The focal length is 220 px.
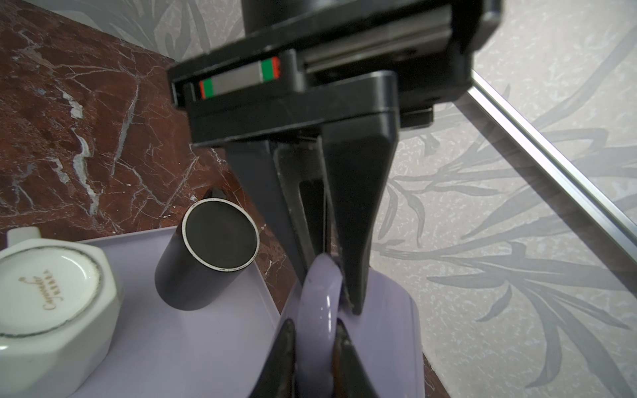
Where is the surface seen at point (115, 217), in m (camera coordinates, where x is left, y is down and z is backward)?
(0.230, 0.018, -0.263)

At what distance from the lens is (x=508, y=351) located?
44.9cm

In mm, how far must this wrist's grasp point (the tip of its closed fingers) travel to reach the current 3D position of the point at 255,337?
231

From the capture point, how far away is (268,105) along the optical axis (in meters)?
0.066

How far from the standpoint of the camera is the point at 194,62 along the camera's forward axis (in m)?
0.074

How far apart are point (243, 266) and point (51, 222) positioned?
19.8 cm

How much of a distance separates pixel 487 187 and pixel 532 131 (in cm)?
11.3

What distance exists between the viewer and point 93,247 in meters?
0.145

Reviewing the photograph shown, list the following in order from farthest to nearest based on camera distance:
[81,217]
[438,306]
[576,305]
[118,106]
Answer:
1. [438,306]
2. [576,305]
3. [118,106]
4. [81,217]

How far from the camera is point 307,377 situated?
7.6cm

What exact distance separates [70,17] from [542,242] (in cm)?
96.1

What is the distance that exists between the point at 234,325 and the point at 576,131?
603 millimetres

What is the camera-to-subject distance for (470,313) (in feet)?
1.583

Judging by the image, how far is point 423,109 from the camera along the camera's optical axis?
0.092 metres

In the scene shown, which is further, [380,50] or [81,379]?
[81,379]

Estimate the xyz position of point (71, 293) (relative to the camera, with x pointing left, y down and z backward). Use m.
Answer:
(0.135, 0.049, -0.125)

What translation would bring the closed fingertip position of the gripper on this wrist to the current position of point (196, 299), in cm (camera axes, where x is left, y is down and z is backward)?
(12.3, 4.8, -14.4)

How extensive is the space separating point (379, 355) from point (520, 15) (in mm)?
597

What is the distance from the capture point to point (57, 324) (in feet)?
0.380

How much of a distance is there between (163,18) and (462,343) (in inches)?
37.58

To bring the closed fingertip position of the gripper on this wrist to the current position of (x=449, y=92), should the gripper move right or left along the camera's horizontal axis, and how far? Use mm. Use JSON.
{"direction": "right", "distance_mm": 44}

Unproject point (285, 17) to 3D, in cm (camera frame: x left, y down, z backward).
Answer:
(0.8, -5.0, -6.6)

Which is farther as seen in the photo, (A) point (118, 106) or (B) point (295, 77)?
(A) point (118, 106)

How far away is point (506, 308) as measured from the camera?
447mm

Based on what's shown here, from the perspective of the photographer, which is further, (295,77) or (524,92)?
(524,92)

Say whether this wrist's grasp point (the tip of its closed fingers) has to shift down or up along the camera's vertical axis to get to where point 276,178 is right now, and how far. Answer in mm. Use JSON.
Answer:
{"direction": "up", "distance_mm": 58}

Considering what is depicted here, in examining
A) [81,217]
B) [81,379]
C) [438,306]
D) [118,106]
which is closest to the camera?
[81,379]
